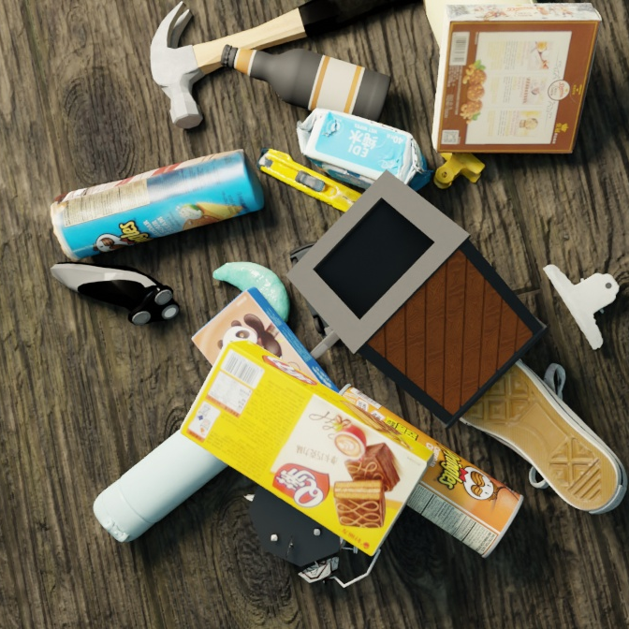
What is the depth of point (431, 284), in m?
0.762
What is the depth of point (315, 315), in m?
0.927
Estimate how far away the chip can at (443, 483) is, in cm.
89.8
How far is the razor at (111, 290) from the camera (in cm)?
98.5
